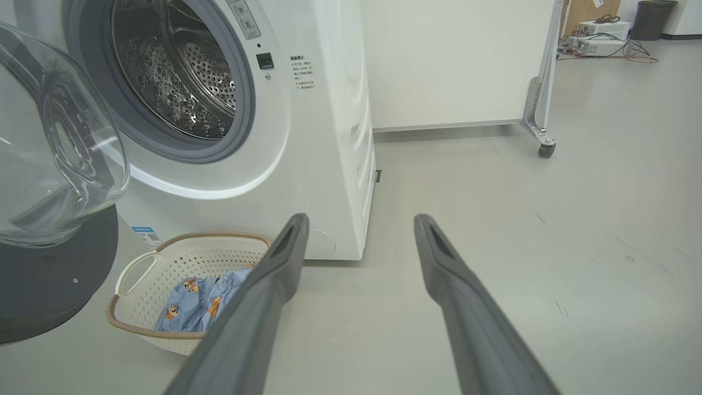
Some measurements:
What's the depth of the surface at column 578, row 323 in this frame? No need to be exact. Roughly 47 cm.
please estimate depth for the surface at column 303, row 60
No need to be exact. I'd say 37 cm.
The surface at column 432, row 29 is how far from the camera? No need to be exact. The camera is 84 cm from the surface at column 432, row 29.
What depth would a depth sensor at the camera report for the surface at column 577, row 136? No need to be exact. About 97 cm from the camera.
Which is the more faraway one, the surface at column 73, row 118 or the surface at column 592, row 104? Looks like the surface at column 592, row 104.
